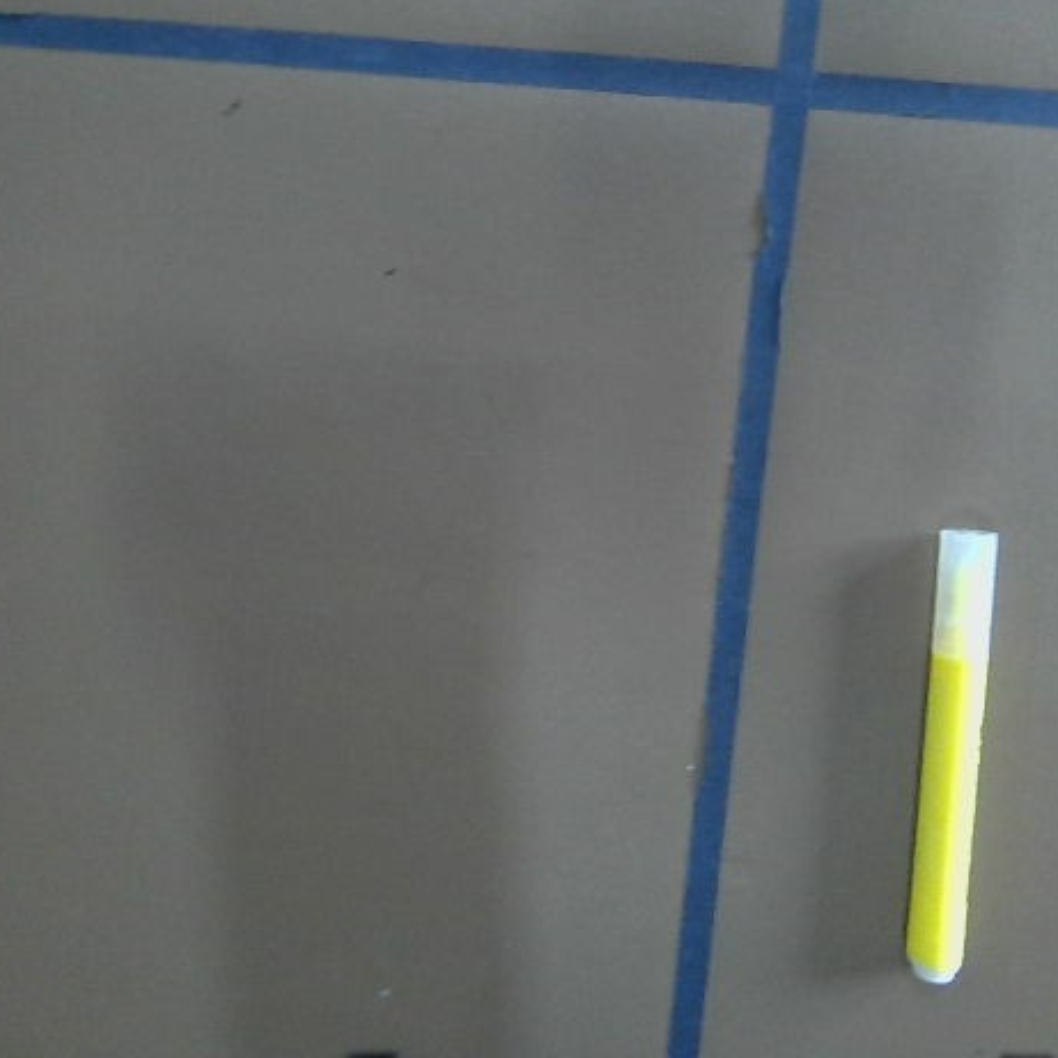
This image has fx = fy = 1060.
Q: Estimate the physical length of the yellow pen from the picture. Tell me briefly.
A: About 5.3 inches.
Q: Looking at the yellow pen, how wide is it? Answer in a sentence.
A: It's about 0.6 inches across.
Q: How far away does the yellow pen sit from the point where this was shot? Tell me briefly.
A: 12.0 inches from the camera.
